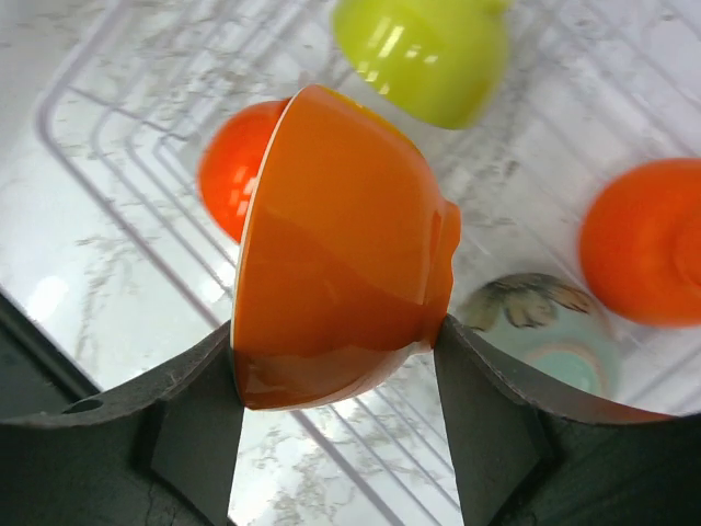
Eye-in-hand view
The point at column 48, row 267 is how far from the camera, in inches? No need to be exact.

16 inches

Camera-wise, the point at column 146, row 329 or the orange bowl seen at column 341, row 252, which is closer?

the orange bowl seen at column 341, row 252

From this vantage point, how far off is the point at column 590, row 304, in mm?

276 millimetres

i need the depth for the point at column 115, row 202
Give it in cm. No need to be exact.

38 centimetres

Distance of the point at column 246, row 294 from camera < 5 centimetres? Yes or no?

no

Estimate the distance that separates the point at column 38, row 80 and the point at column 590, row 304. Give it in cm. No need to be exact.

49 centimetres

